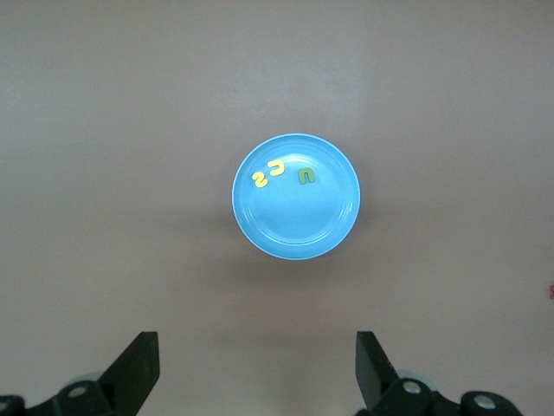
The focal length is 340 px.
Input: i need the depth for the surface at x=170, y=107
Tell me briefly.
Output: It's 521 millimetres away.
Input: Distance, the surface at x=455, y=47 to the surface at x=370, y=198? Tell me briefly.
Output: Approximately 255 millimetres.
Input: Estimate how far the surface at x=119, y=307 lies from the surface at x=331, y=289 in the physical scene. Tell me briefly.
Output: That's roughly 373 millimetres.
Input: Need depth of the surface at x=455, y=47 from the camera. Tell me briefly.
Output: The depth is 493 millimetres.
